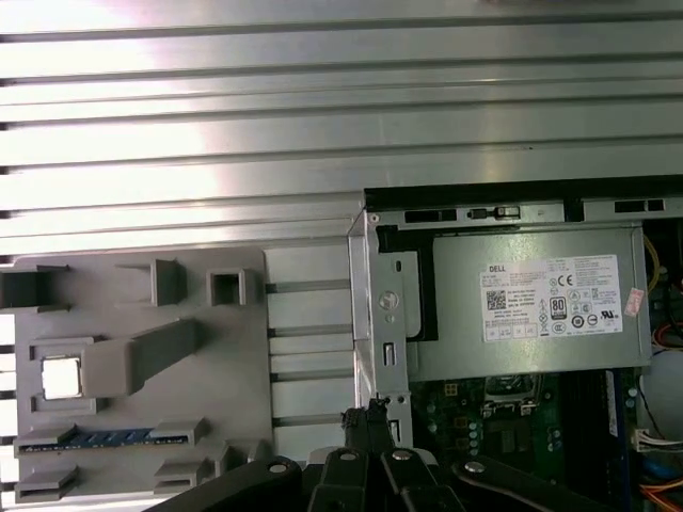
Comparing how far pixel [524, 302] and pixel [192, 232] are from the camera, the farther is pixel [192, 232].
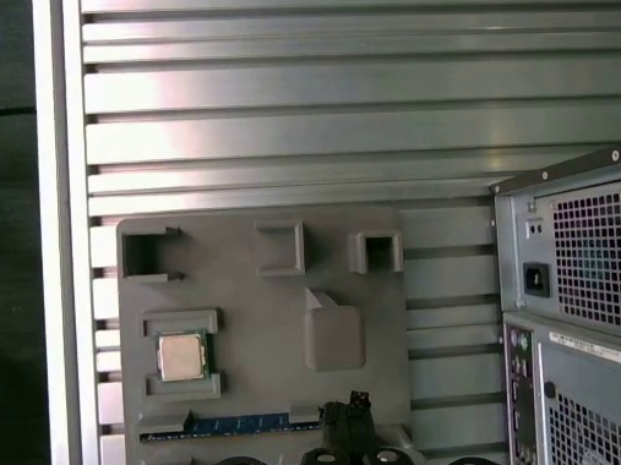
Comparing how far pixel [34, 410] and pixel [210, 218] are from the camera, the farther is pixel [34, 410].
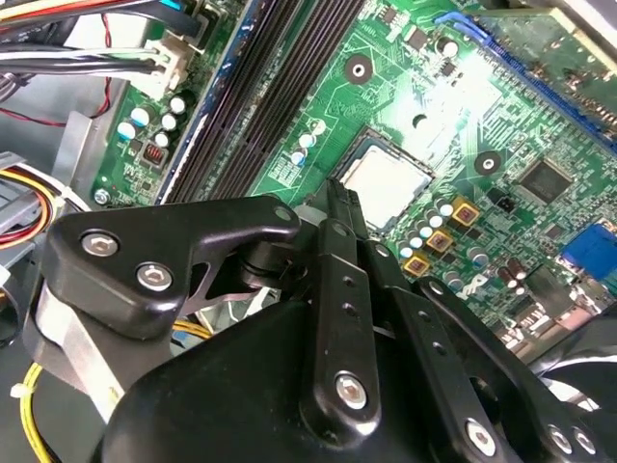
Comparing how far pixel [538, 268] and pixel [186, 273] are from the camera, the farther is pixel [538, 268].
